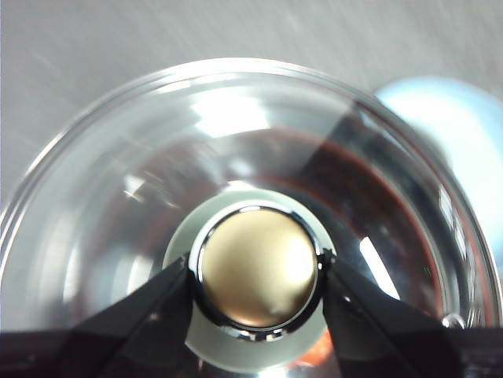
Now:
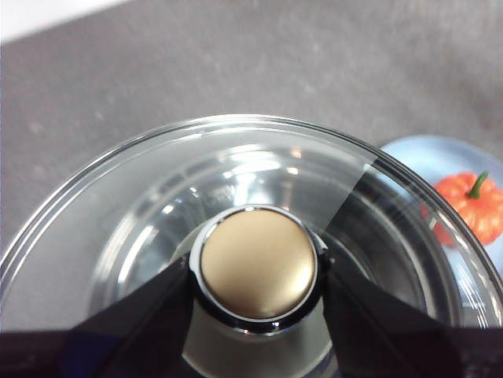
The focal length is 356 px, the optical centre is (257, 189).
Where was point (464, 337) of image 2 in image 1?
on the gripper
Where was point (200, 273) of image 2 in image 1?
moved
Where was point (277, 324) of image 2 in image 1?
moved
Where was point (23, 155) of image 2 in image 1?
out of view
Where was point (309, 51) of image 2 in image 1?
out of view
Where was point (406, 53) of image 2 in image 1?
out of view
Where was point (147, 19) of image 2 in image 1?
out of view
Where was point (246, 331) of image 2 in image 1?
moved
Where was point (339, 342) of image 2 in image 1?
on the gripper
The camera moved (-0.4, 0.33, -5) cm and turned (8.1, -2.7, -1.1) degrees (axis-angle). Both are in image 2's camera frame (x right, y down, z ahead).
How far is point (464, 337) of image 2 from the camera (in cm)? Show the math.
Same point in image 1: it moves with the camera, so can't triangulate
Estimated depth ≈ 5.6 cm
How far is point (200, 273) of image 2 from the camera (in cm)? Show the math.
Same point in image 1: it moved, so can't triangulate
Estimated depth ≈ 10.8 cm
